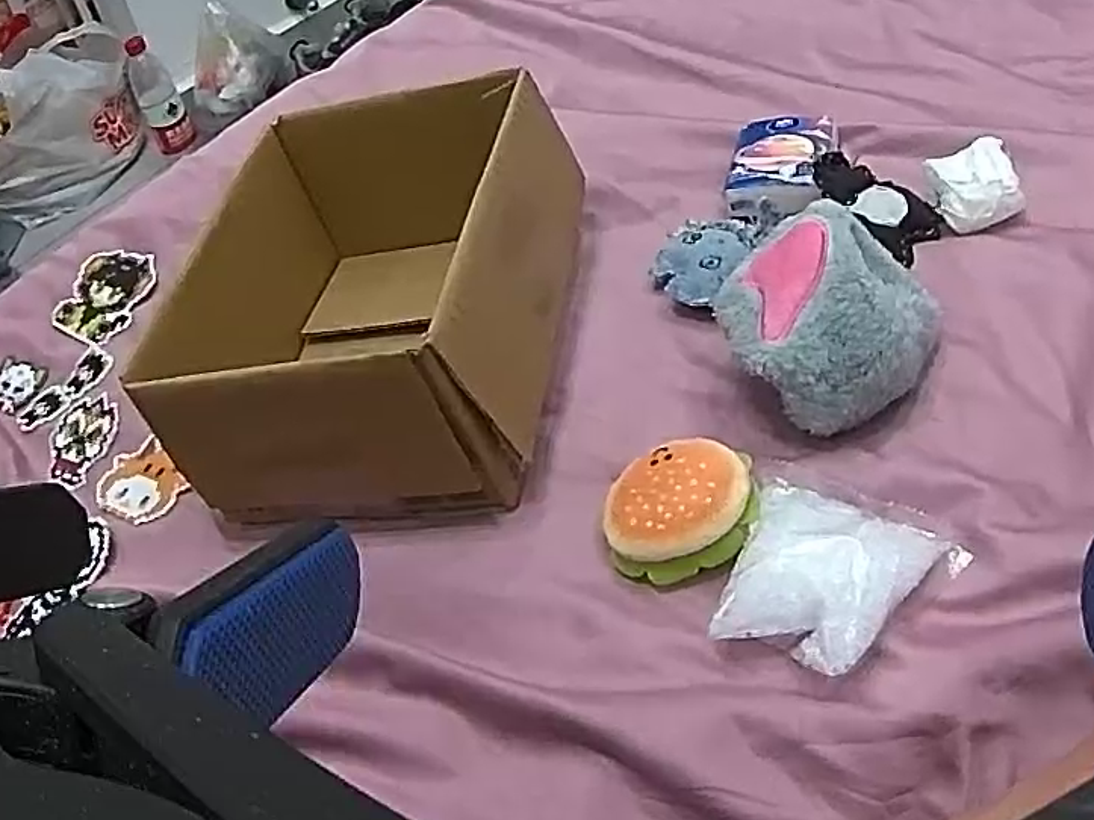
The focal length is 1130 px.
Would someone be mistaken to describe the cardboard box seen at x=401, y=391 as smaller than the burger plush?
Yes
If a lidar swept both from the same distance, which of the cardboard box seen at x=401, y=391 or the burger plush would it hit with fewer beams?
The burger plush
